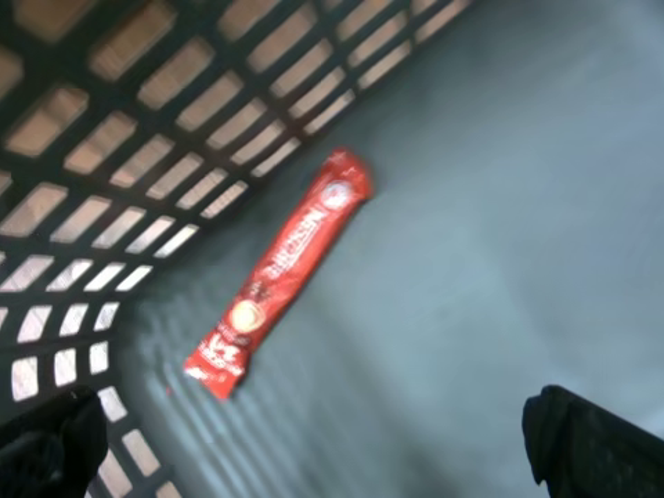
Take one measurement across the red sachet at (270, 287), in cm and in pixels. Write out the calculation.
Real size ≈ 15.3 cm
Endpoints: (203, 383), (360, 160)
Size in the image = √((360 − 203)² + (383 − 160)²) = 273 px
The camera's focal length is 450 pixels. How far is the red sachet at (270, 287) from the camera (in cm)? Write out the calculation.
Distance from the camera = focal length × real size / size in the image = 450 × 15.3 / 273 = 25.2 cm
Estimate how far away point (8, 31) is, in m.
0.108
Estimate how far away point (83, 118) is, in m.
0.142
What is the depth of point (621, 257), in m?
0.221
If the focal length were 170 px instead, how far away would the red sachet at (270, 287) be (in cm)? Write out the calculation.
Distance from the camera = focal length × real size / size in the image = 170 × 15.3 / 273 = 9.5 cm
